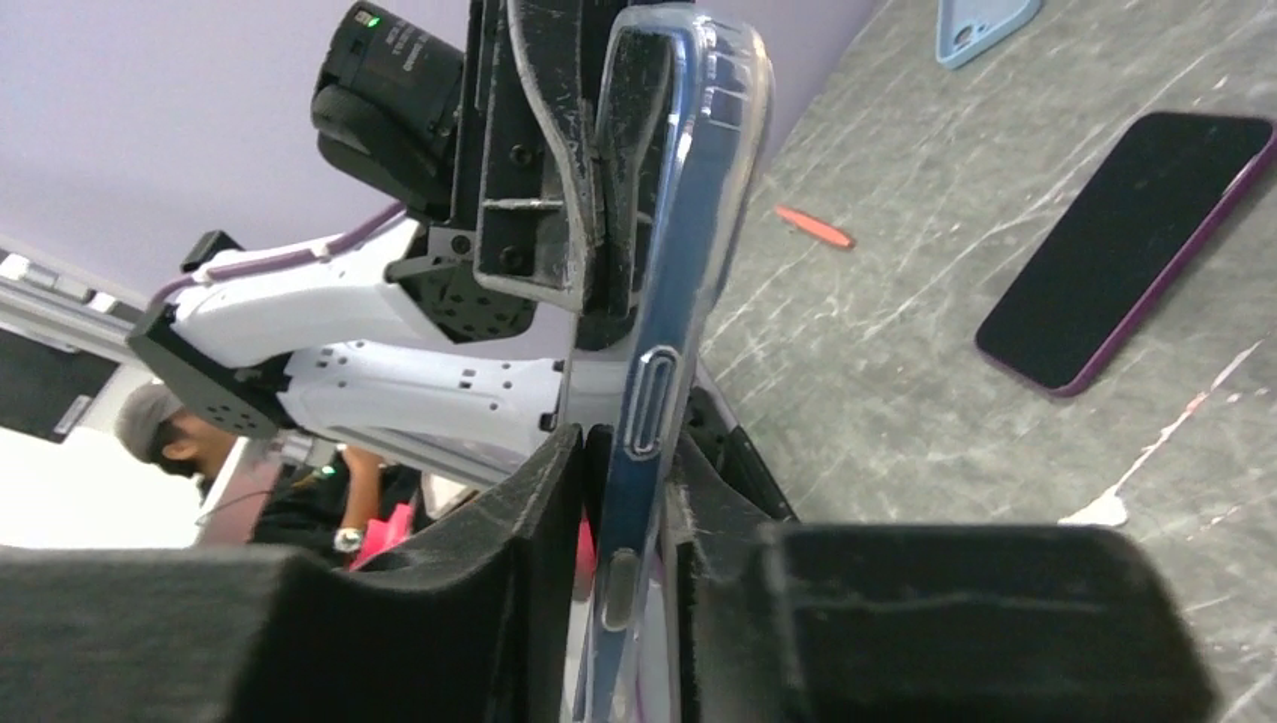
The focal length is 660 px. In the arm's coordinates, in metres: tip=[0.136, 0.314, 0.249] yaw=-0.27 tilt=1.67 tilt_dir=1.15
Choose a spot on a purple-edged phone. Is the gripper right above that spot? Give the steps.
Purple-edged phone: pixel (1185, 161)
Where the gripper would land: (1170, 699)
Gap right in the picture ≈ 0.136 m
Gap up in the picture ≈ 0.191 m
Picture right, in the arm's axes = (cos(yaw), sin(yaw)) = (cos(-0.27), sin(-0.27)) = (0.964, -0.267)
Picture up, in the arm's axes = (-sin(yaw), cos(yaw)) = (0.267, 0.964)
Move = gap right · picture right + gap up · picture up = 0.136 · (0.964, -0.267) + 0.191 · (0.267, 0.964) = (0.182, 0.148) m
New position = tip + move = (0.136, 0.314) + (0.182, 0.148) = (0.318, 0.462) m
Distance to move = √(0.182² + 0.148²) = 0.235 m
Lined up (within 0.02 m)? 0.235 ≥ 0.02, so no
